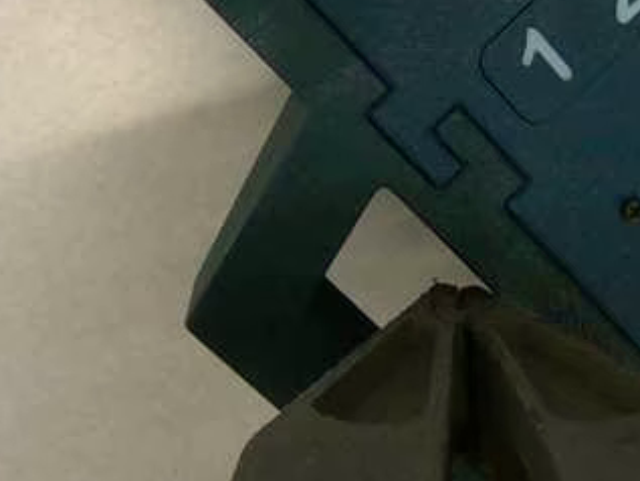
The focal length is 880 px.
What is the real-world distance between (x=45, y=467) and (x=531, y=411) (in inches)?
3.32

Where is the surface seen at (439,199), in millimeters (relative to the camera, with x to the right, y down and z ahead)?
(18, -6, 131)

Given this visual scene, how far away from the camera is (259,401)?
14.4cm

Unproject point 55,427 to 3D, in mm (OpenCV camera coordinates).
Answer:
(-40, 29, 142)

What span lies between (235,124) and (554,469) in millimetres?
69

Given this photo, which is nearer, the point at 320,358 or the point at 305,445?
the point at 305,445

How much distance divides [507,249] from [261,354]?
0.136 feet

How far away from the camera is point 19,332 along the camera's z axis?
0.137 metres

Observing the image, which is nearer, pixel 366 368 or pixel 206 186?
pixel 366 368

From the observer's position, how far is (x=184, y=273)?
0.447 feet

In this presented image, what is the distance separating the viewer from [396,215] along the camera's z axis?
13.5 cm

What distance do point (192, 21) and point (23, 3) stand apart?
0.076 feet

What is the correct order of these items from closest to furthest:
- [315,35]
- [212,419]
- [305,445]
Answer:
1. [305,445]
2. [315,35]
3. [212,419]

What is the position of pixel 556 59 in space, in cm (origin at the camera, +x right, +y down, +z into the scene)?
(3.5, -2.7, 12.6)

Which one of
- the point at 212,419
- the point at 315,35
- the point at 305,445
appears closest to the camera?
the point at 305,445

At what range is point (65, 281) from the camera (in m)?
0.135

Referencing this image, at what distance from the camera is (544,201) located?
0.132 meters

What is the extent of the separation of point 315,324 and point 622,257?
1.95 inches

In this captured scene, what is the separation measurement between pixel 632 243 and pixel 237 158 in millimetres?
63

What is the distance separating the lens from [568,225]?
0.134 meters

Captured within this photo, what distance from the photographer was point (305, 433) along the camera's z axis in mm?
88

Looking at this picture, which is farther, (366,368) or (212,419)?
(212,419)

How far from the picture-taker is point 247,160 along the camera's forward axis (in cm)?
13.2
